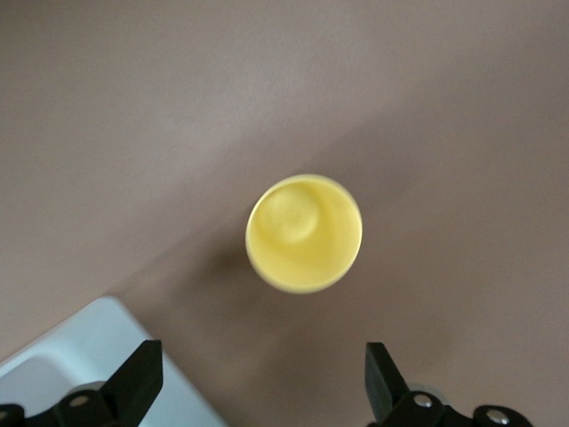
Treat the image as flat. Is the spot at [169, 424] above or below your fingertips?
Below
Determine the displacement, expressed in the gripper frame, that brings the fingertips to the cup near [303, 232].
Right by 2.5 centimeters, up by 3.6 centimeters, forward by 14.7 centimeters
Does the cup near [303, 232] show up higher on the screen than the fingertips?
Yes
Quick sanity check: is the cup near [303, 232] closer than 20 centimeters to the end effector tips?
Yes
